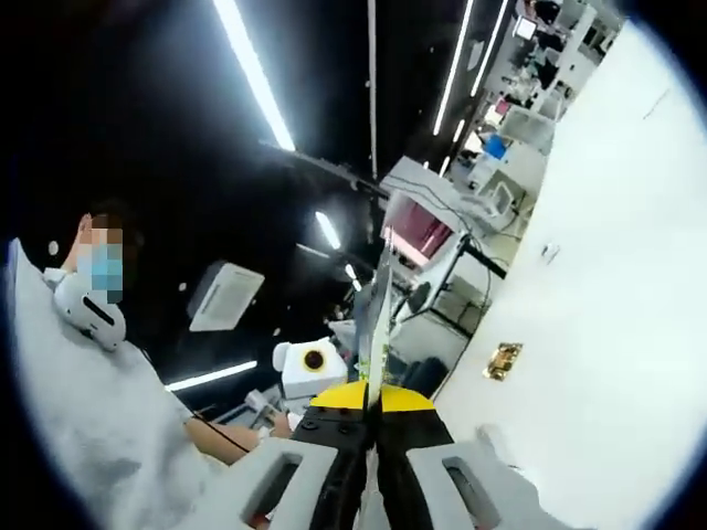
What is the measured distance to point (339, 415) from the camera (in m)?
0.074

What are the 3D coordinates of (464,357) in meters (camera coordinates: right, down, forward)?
(0.199, 0.166, 0.435)

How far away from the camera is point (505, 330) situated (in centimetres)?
34.3

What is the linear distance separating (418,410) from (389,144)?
15.424ft

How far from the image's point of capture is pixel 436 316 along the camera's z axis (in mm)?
1654

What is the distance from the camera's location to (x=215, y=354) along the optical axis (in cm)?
315.9

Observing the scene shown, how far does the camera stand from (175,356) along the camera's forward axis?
2.233 m

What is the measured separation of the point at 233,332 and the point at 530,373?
13.254 ft

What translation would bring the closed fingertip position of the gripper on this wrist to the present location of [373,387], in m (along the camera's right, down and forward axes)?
(-0.009, -0.006, -0.030)

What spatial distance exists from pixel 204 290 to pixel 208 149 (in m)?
1.480

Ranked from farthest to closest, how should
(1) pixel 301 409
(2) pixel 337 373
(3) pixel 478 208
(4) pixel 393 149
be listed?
(4) pixel 393 149
(3) pixel 478 208
(2) pixel 337 373
(1) pixel 301 409

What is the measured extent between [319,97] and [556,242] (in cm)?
272.0

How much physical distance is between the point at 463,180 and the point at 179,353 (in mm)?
5112

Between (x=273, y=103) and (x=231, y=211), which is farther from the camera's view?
(x=231, y=211)

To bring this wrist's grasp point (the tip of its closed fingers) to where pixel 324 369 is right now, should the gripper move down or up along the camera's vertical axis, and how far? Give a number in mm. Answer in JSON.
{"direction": "down", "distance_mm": 48}

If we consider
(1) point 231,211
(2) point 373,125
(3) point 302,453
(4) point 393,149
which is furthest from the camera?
(4) point 393,149

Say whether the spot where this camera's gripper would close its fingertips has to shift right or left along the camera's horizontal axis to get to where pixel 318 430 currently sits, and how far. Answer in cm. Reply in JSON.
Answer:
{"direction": "left", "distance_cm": 2.8}

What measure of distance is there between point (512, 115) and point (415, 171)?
350.6cm

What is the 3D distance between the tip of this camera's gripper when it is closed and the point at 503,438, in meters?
0.186

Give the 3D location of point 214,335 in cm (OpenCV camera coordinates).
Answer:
(-233.5, 88.5, 292.4)

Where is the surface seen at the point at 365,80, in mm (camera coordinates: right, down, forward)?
(-44, -2565, 2238)

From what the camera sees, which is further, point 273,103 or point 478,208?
point 478,208

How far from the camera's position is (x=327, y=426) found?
0.066 meters

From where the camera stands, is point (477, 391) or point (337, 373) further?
point (477, 391)

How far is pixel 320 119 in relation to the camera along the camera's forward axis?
2301 millimetres

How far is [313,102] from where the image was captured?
6.544ft

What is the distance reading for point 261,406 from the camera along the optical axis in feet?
12.776
